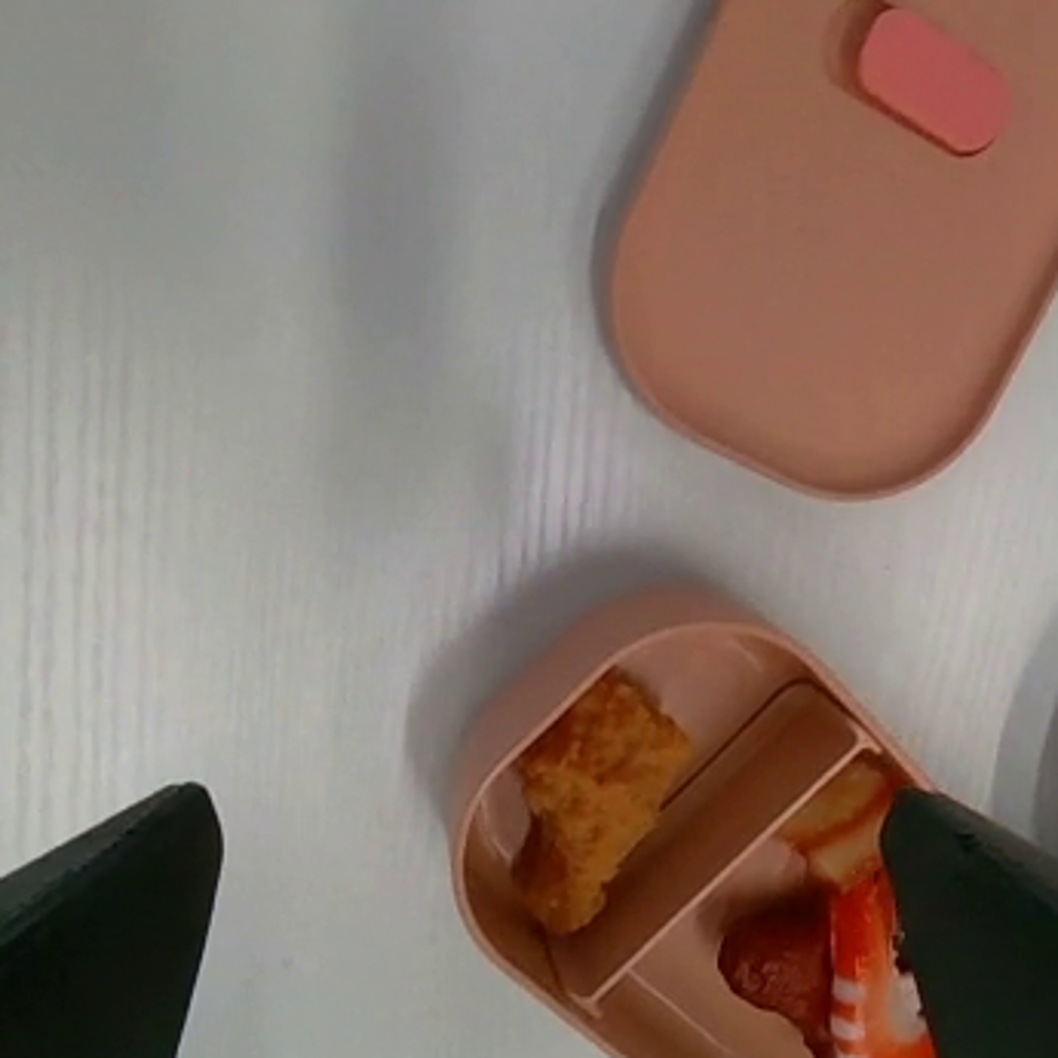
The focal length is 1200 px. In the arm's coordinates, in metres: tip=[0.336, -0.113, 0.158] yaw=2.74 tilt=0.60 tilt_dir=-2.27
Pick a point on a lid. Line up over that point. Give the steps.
Lid: at (915, 105)
Where the gripper would land: (444, 564)
Error right in the image ≈ 0.105 m
Error up in the image ≈ 0.105 m
Image right, in the arm's axes = (cos(yaw), sin(yaw)) = (cos(2.74), sin(2.74)) = (-0.920, 0.391)
Image up, in the arm's axes = (-sin(yaw), cos(yaw)) = (-0.391, -0.920)
Move = error right × image right + error up × image up = 0.105 × (-0.920, 0.391) + 0.105 × (-0.391, -0.920) = (-0.138, -0.056) m
Goal = tip + move = (0.336, -0.113) + (-0.138, -0.056) = (0.198, -0.169) m
Distance to move = √((-0.138)² + (-0.056)²) = 0.149 m
Already lined up (within 0.02 m)? 0.149 ≥ 0.02, so no
